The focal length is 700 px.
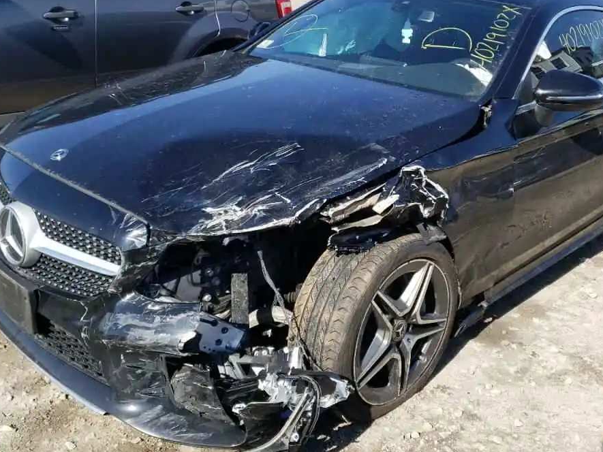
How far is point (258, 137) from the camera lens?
9.08ft

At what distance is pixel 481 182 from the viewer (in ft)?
9.90

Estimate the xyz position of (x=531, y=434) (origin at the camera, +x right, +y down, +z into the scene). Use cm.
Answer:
(97, 88, 298)

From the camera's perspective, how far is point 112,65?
5522 mm

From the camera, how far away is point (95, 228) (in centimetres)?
242

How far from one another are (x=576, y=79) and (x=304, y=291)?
5.33 ft

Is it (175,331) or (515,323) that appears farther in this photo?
(515,323)

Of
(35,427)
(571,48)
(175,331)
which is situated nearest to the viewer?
(175,331)

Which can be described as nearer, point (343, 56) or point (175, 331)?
point (175, 331)

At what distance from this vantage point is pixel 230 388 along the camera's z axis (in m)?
2.36

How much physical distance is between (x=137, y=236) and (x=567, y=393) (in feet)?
6.98

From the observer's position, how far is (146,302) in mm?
2371

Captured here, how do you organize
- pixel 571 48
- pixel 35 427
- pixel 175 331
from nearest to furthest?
pixel 175 331
pixel 35 427
pixel 571 48

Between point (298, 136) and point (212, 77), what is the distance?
0.96 meters

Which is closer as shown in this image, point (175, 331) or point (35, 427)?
point (175, 331)

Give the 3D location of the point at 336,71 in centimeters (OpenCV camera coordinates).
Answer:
(18, -78, 352)

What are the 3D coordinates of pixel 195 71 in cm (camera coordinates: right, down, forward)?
(-55, -81, 370)

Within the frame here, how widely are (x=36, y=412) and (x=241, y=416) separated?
3.54 ft

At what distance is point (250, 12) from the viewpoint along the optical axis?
6.20m

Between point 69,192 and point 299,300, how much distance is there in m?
0.92

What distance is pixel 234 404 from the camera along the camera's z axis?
2351mm

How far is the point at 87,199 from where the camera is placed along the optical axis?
98.0 inches

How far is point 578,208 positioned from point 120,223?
2.56 metres
